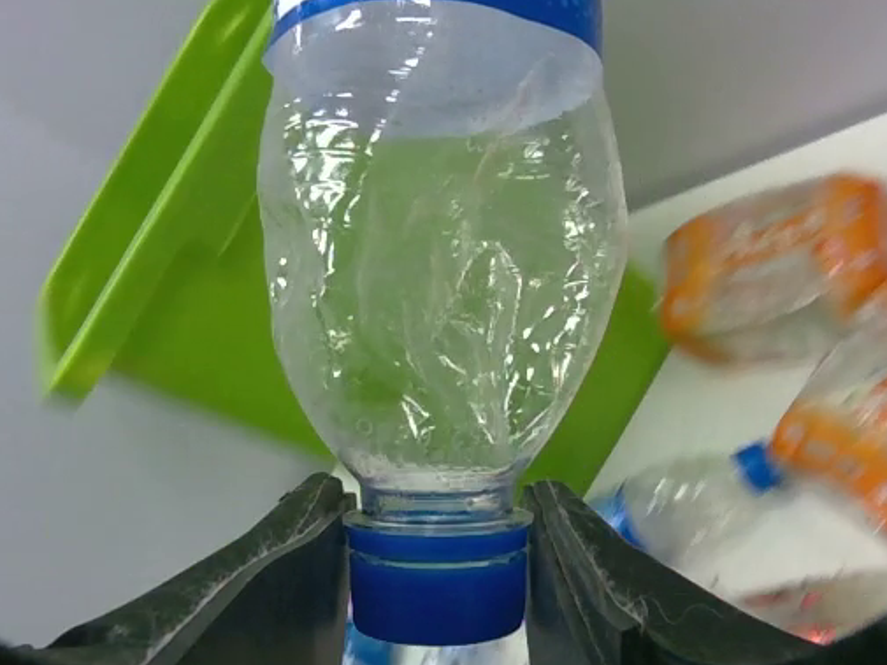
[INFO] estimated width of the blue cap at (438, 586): 0.018m
